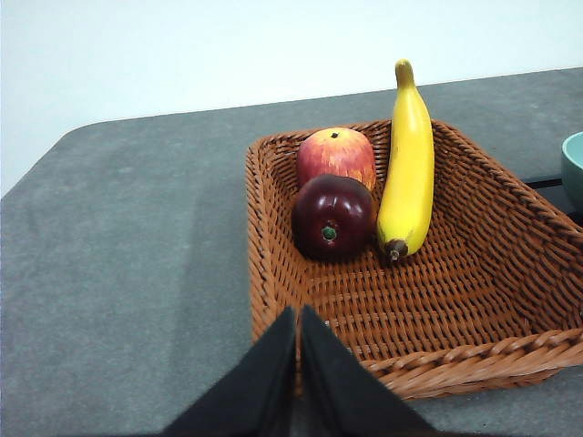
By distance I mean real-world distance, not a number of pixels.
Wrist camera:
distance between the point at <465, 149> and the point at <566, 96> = 380 mm
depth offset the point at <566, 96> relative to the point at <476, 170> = 277 mm
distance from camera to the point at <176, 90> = 659 mm
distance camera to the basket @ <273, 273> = 234 mm
